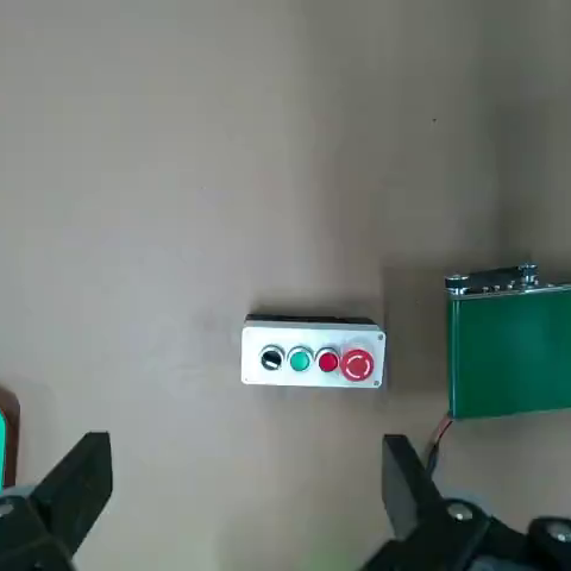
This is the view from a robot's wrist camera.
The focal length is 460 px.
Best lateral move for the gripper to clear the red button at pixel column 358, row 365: left.
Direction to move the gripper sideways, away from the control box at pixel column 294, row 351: left.
